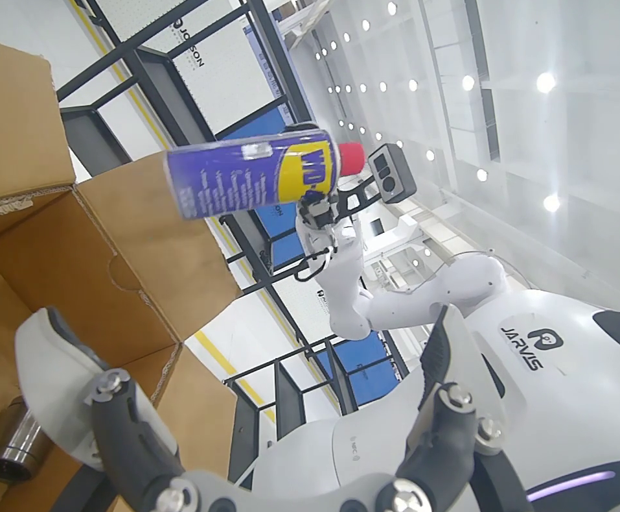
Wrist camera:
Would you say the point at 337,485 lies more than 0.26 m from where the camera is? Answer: Yes
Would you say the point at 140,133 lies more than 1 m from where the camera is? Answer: Yes
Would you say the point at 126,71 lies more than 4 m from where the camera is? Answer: No
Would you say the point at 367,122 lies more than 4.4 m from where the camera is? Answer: Yes
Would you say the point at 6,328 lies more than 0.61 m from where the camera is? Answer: No
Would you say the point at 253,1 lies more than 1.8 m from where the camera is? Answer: No
